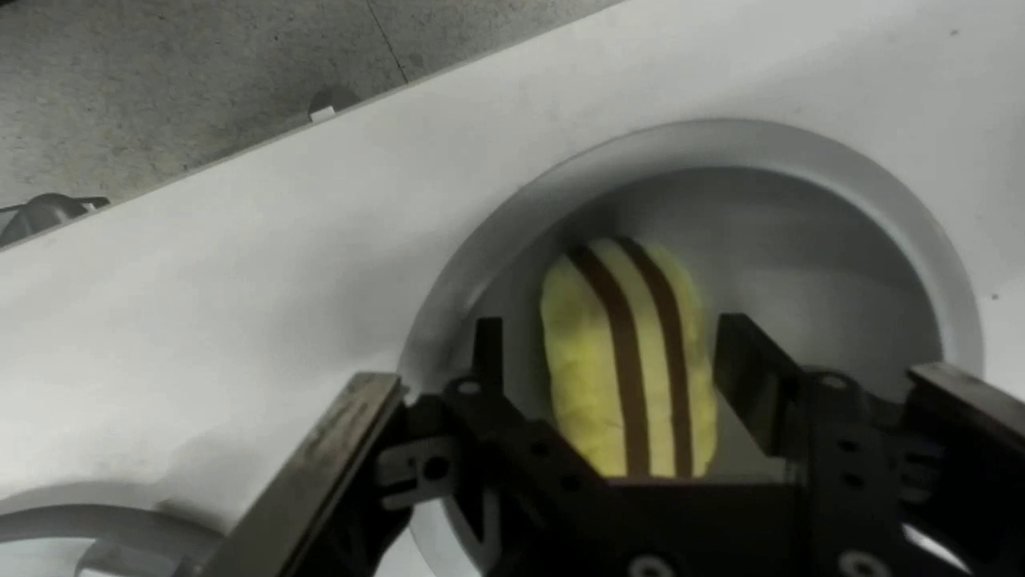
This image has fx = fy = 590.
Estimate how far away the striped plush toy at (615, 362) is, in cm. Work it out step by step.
True size: about 4.2 cm
Endpoints: (550, 371), (705, 350)
Size in pixels = sqrt((705 - 550)^2 + (371 - 350)^2) = 156 px
Depth = focal length * true size / size in pixels = 590 * 4.2 / 156 = 15.9 cm
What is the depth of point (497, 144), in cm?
14.4
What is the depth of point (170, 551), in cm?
15.1
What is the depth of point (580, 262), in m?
0.15
